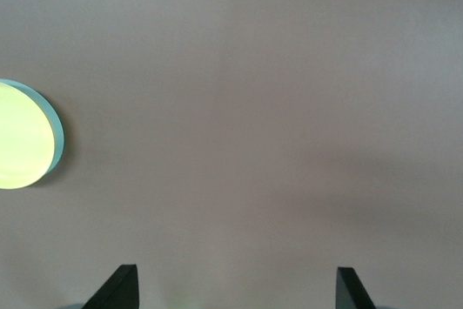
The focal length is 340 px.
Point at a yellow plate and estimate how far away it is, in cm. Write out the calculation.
Location: (13, 134)
Edges: (23, 84), (23, 186)
Size in pixels = 186 - 84 = 102 px
Actual size ≈ 17.3 cm
Distance = focal length * actual size / size in pixels = 340 * 17.3 / 102 = 57.7 cm
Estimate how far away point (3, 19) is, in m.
0.540
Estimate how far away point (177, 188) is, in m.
0.627
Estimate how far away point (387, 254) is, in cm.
67.3
